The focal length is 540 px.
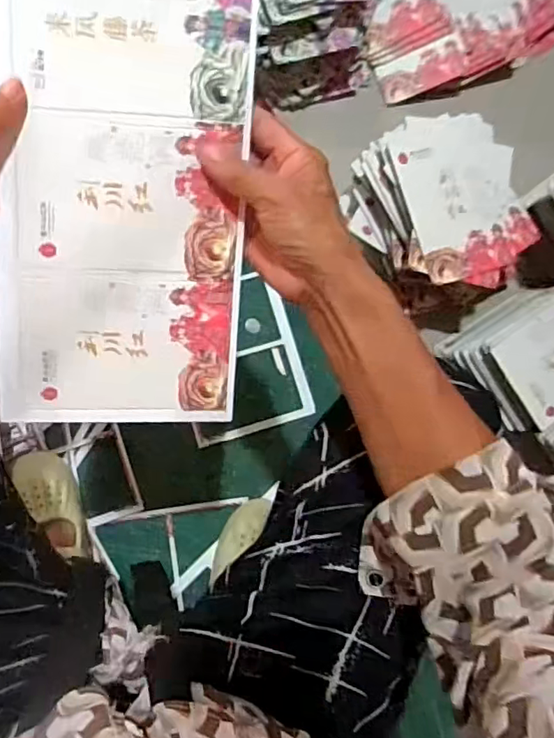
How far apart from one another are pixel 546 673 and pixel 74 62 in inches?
15.80

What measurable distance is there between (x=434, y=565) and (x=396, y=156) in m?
0.357

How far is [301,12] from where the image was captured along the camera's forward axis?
52.0 cm

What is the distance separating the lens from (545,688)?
0.271 metres

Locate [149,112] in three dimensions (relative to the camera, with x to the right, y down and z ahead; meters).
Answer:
(-0.082, -0.158, 0.323)

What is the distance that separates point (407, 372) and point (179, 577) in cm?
44.9

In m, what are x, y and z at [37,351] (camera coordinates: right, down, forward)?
(-0.161, -0.012, 0.330)

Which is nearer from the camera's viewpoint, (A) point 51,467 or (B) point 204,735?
(B) point 204,735

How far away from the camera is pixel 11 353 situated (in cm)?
32.4

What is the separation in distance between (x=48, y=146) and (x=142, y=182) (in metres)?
0.061

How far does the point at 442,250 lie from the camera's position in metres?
0.525

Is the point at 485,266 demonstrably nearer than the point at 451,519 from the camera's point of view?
No

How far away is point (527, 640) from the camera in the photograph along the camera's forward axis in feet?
0.991

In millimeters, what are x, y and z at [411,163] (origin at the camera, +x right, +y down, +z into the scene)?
(111, -186, 524)

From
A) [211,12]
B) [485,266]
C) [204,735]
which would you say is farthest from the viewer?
[485,266]

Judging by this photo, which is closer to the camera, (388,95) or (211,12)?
(211,12)

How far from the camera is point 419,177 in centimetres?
52.5

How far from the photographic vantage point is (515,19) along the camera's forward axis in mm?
651

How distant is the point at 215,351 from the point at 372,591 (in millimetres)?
199

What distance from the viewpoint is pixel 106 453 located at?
0.630 metres

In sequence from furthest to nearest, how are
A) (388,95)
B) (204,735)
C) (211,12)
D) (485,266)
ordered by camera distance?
1. (388,95)
2. (485,266)
3. (211,12)
4. (204,735)

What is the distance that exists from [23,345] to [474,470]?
283 millimetres

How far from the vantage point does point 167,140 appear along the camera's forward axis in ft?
1.081
